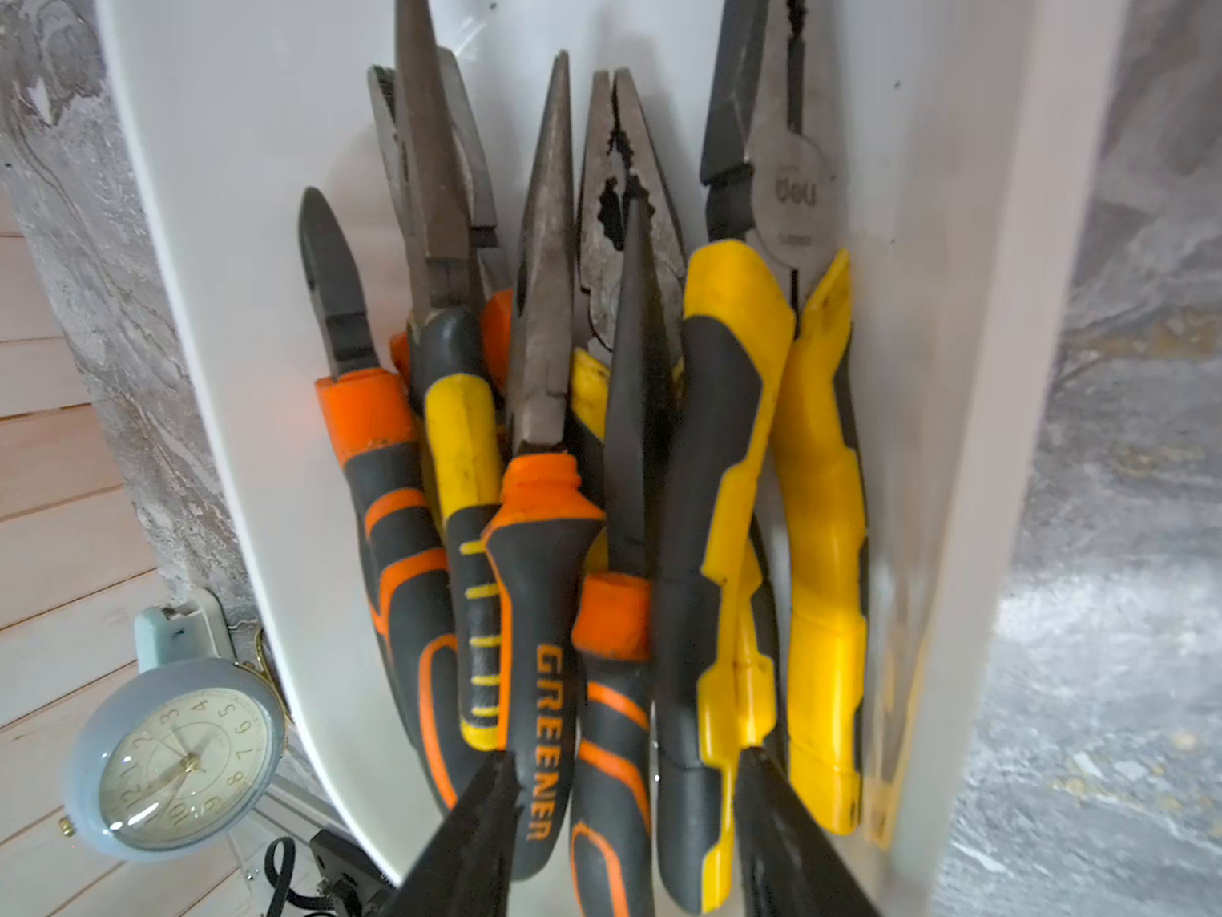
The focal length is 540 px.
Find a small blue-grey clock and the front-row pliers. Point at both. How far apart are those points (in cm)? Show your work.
Small blue-grey clock: at (178, 749), depth ≈ 26.7 cm
Front-row pliers: at (370, 426), depth ≈ 13.2 cm
Gap across the image ≈ 21.3 cm
Depth gap = 26.7 − 13.2 = 13.5 cm
Total distance = √(gap across the image² + depth gap²) = √(21.3² + 13.5²) = 25.2 cm
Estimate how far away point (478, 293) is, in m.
0.125
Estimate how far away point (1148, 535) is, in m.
0.101
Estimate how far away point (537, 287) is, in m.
0.110
